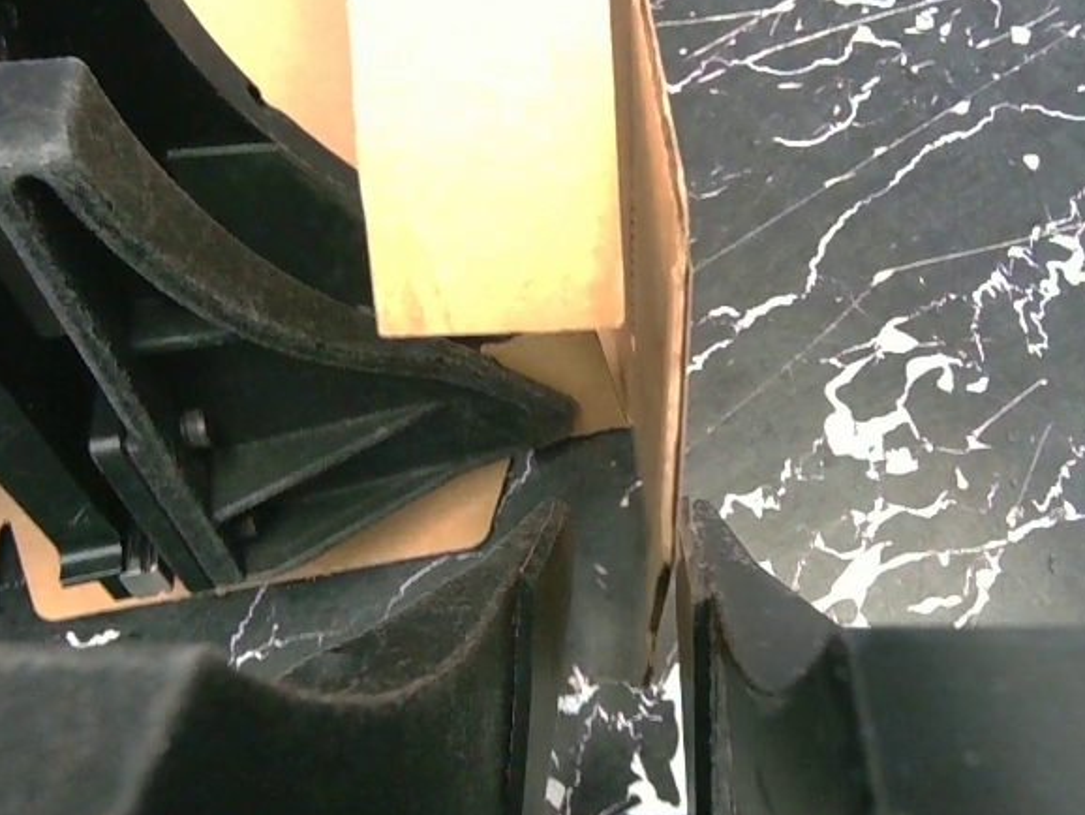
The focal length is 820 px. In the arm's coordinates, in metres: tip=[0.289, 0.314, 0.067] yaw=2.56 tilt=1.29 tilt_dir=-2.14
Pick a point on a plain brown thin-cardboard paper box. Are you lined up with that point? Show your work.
Plain brown thin-cardboard paper box: at (276, 17)
Going straight down, the gripper lands at: (635, 578)
Gap right in the image: about -0.118 m
Gap up in the image: about 0.182 m
Image right, in the arm's axes = (cos(yaw), sin(yaw)) = (cos(2.56), sin(2.56)) = (-0.836, 0.549)
Image up, in the arm's axes = (-sin(yaw), cos(yaw)) = (-0.549, -0.836)
Move = gap right * image right + gap up * image up = -0.118 * (-0.836, 0.549) + 0.182 * (-0.549, -0.836) = (-0.001, -0.217) m
Target = tip + move = (0.289, 0.314) + (-0.001, -0.217) = (0.288, 0.097) m
Length of the move = sqrt((-0.001)^2 + (-0.217)^2) = 0.217 m
Lined up (within 0.02 m)? 0.217 >= 0.02, so no
